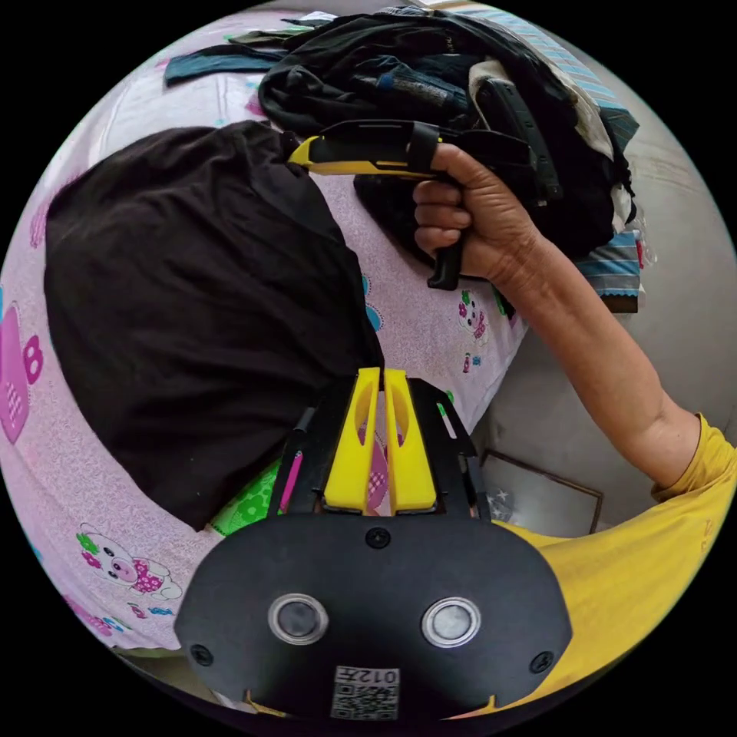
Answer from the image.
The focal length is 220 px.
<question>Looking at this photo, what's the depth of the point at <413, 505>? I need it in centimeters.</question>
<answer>Approx. 6 centimeters.</answer>
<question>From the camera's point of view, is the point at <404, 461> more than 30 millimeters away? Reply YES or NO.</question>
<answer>YES.</answer>
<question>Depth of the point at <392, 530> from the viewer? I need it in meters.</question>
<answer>Approx. 0.05 meters.</answer>
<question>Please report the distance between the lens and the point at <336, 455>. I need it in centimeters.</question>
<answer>Approx. 8 centimeters.</answer>
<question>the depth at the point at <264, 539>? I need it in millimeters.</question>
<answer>Approx. 43 millimeters.</answer>
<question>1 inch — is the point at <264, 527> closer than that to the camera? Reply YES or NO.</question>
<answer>NO.</answer>
